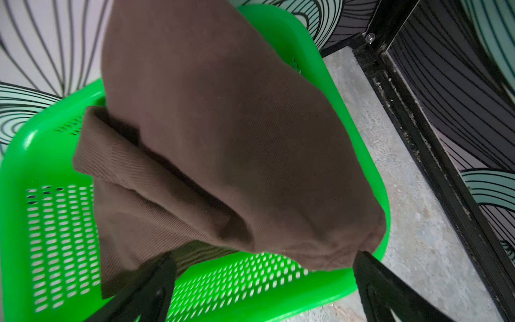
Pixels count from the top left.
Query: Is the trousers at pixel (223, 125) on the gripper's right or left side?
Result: For the trousers at pixel (223, 125), it's left.
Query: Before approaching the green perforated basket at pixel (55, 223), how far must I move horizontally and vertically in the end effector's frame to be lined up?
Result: You'd move 25.8 centimetres to the left and 8.1 centimetres down.
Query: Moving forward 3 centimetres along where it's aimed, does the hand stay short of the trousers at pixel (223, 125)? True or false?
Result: true
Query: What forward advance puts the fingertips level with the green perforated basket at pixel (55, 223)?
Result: It's 10.9 centimetres.
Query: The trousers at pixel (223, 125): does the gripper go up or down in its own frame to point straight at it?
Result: In the tool frame, pointing straight at the trousers at pixel (223, 125) requires the gripper to move up.
